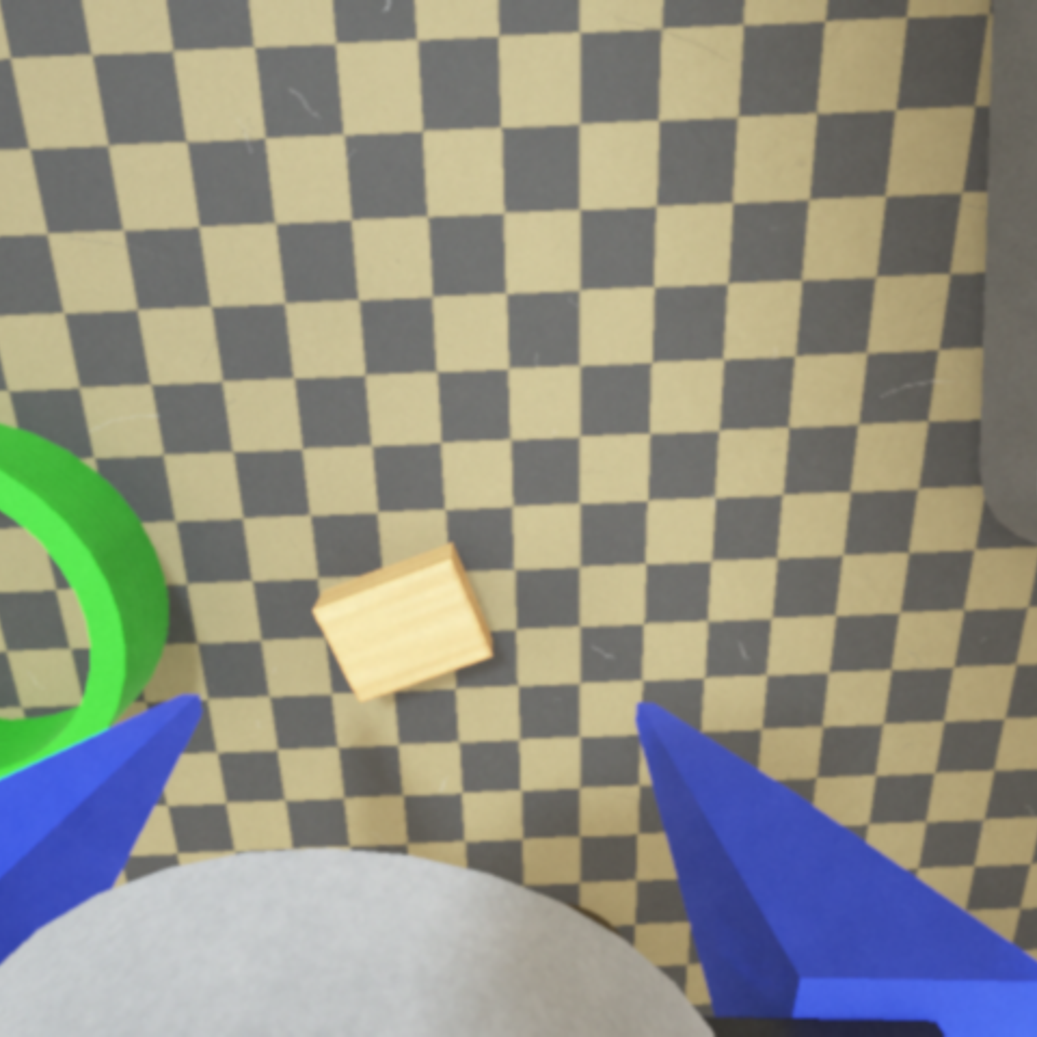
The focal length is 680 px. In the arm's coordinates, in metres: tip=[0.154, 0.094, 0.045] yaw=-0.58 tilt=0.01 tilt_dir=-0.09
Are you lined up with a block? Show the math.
Block: pixel (405, 623)
Going straight down, the gripper lands at: (432, 604)
Offset right in the image ≈ -0.007 m
Offset up in the image ≈ -0.004 m
Image right, in the arm's axes = (cos(yaw), sin(yaw)) = (cos(-0.58), sin(-0.58)) = (0.836, -0.548)
Image up, in the arm's axes = (-sin(yaw), cos(yaw)) = (0.548, 0.836)
Move = offset right × image right + offset up × image up = -0.007 × (0.836, -0.548) + (-0.004) × (0.548, 0.836) = (-0.008, 0.000) m
Goal = tip + move = (0.154, 0.094) + (-0.008, 0.000) = (0.146, 0.094) m
Length of the move = √((-0.008)² + 0.000²) = 0.008 m
Lined up (within 0.02 m)? 0.008 < 0.02, so yes
